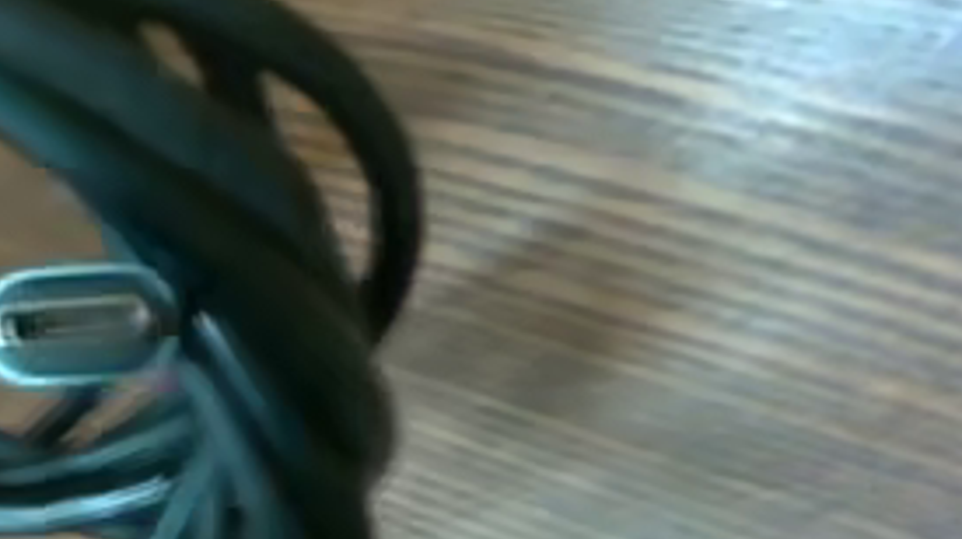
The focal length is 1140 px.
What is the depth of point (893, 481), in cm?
17.3
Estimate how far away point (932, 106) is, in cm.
16.9
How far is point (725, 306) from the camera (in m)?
0.182
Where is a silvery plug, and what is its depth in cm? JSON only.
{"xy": [68, 323], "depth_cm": 10.1}
